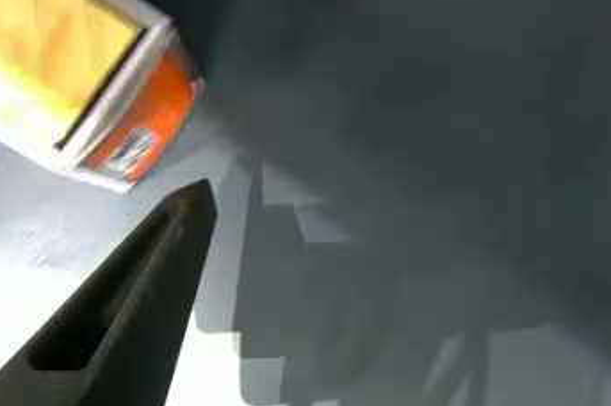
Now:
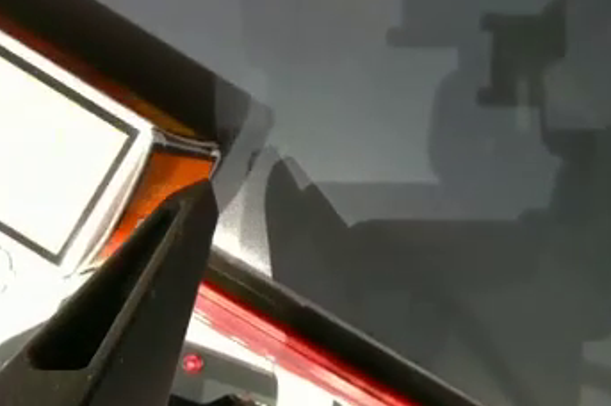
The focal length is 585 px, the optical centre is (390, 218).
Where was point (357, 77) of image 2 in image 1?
hidden
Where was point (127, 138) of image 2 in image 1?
moved
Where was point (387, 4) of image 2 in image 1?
hidden
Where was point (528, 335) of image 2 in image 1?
out of view
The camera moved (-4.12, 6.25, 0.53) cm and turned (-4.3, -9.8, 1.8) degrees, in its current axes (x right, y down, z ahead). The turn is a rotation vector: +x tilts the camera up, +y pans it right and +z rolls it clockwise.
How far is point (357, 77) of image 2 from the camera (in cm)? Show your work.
Match in image 1: hidden, so can't triangulate
Depth ≈ 16.8 cm
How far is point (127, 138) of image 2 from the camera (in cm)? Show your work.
Match in image 1: it moved, so can't triangulate
Depth ≈ 12.1 cm
